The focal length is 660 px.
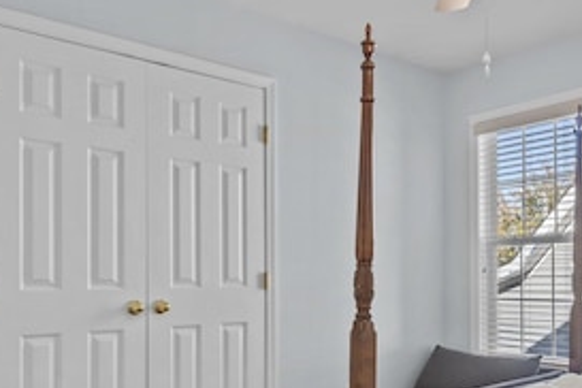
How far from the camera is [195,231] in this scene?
3.46 meters

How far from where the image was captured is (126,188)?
326cm

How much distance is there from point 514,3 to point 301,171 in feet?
4.82

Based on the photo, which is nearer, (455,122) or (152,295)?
(152,295)

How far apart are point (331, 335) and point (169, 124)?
149cm

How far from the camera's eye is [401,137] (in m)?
4.33

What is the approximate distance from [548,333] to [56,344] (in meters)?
2.68

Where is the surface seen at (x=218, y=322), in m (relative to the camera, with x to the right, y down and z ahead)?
(-0.36, 0.68, 3.47)

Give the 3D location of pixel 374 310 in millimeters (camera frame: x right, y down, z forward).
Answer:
(532, 737, 4064)

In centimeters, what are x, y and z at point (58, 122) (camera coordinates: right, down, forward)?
(-97, -29, 313)

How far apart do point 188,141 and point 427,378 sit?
205 cm

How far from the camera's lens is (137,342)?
3212 millimetres

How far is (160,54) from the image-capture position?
3422 mm

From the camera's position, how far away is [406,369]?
418 centimetres

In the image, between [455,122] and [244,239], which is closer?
[244,239]

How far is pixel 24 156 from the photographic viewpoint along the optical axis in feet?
9.95

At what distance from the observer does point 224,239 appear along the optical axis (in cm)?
356

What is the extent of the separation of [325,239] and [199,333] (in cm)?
94

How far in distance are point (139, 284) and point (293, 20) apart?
5.49ft

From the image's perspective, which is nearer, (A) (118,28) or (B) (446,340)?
(A) (118,28)

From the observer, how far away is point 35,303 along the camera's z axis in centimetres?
299
